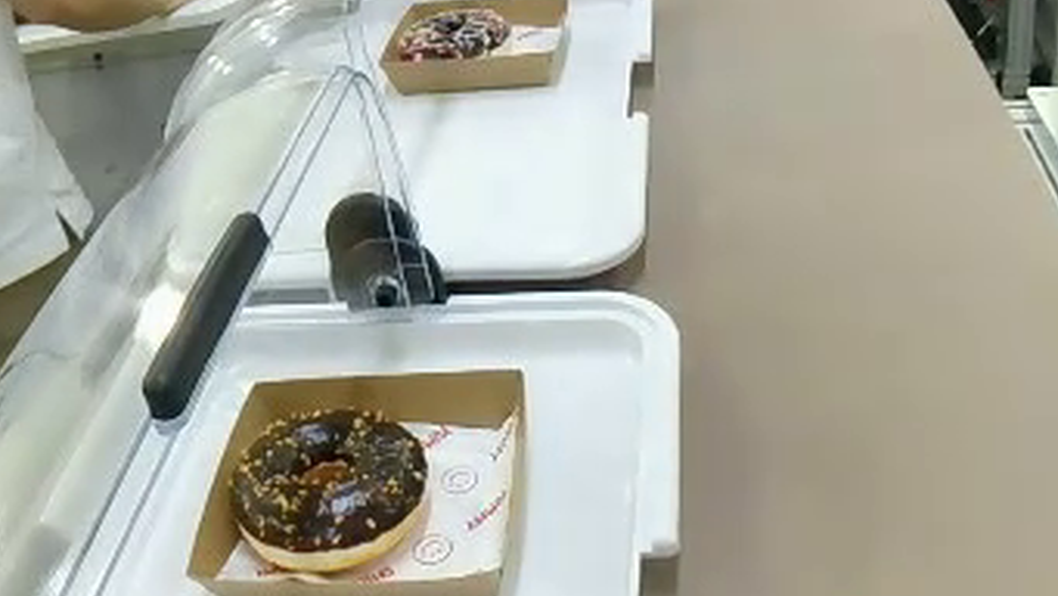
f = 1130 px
If I'm looking through this camera, how far away is the chocolate donut at (327, 492)?
[A] 0.802 meters
[B] 0.508 meters
Answer:
B
Tell me the width of the chocolate donut at (327, 492) in the real world.
[A] 0.058 meters
[B] 0.089 meters
Answer:
B
